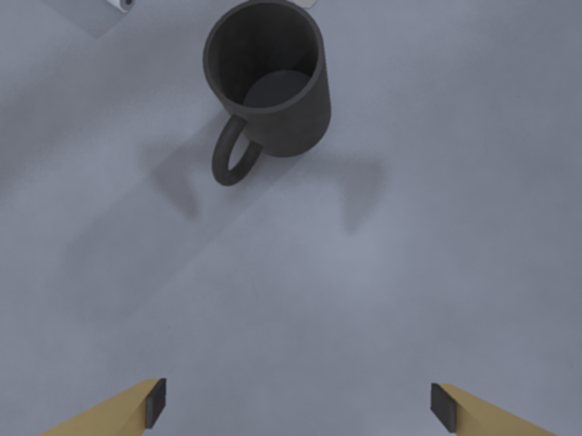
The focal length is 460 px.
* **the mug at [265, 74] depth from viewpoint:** 0.328 m
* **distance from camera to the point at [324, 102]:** 0.277 m
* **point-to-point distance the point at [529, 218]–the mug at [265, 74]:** 0.203 m
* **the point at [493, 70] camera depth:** 0.312 m
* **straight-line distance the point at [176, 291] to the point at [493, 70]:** 0.265 m
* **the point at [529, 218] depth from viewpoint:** 0.295 m
